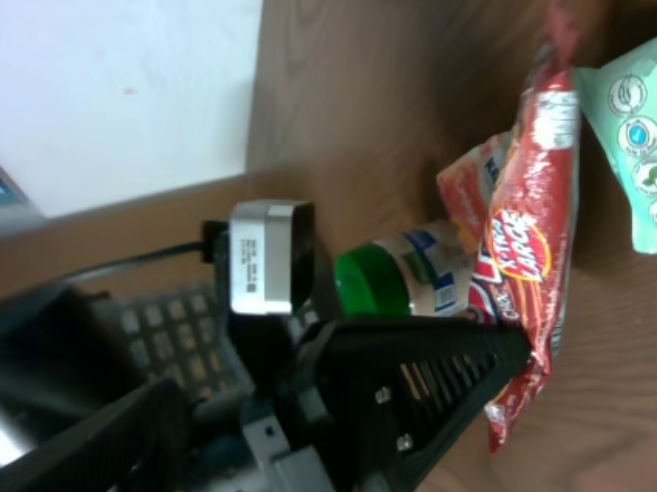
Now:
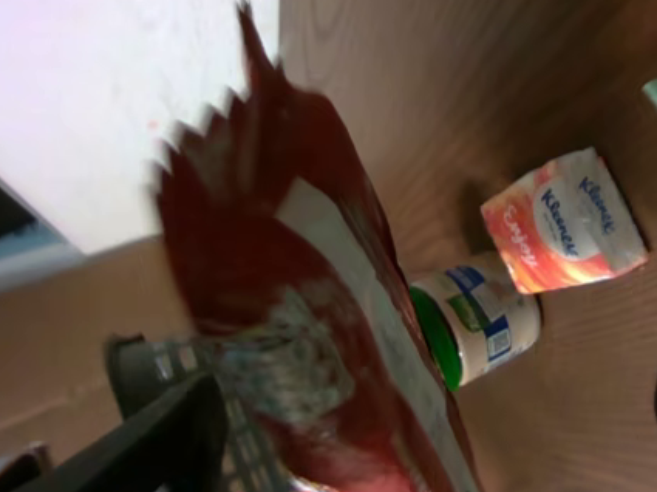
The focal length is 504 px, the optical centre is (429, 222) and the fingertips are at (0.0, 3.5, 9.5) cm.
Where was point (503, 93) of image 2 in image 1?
[457, 84]
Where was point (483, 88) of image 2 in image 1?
[441, 80]
